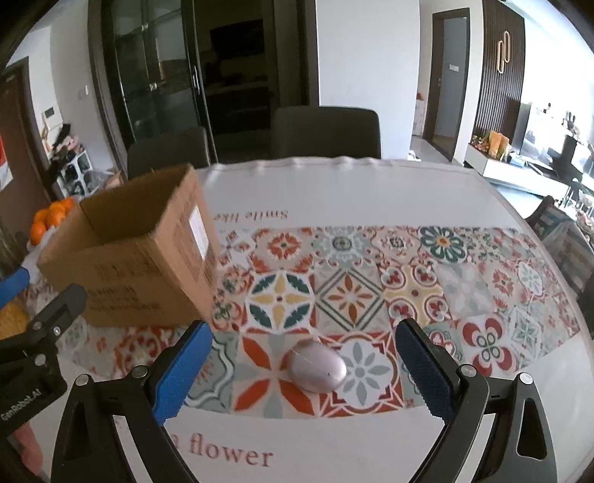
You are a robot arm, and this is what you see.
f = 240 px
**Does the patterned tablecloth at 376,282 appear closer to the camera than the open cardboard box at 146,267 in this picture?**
No

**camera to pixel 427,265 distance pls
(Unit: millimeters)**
317 mm.

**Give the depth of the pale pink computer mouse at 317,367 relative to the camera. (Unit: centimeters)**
Its depth is about 19.9 cm.

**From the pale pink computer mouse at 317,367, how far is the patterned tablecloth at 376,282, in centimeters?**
That's roughly 14.9 cm.

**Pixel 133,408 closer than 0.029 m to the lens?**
No

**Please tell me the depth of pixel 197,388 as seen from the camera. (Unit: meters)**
Looks like 0.208 m.

